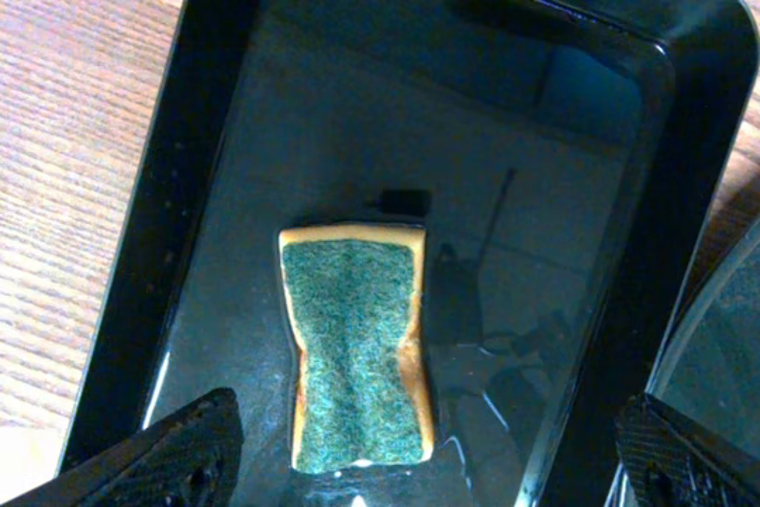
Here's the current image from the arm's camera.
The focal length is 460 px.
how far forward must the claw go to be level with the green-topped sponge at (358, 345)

2.5 inches

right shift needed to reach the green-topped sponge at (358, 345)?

Nope

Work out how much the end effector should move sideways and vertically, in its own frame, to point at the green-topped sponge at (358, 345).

1.0 inches left, 1.2 inches down

